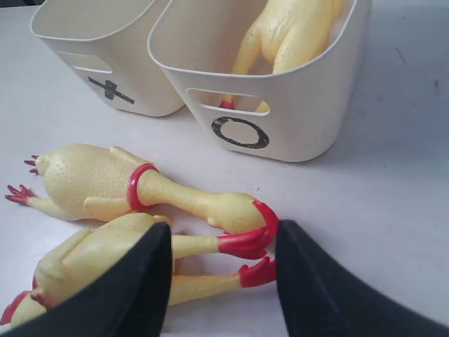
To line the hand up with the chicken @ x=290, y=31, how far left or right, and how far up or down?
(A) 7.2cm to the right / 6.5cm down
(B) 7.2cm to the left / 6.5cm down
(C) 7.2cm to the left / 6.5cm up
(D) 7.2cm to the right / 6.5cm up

(D)

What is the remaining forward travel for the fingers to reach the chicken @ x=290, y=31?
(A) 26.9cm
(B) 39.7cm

(A)

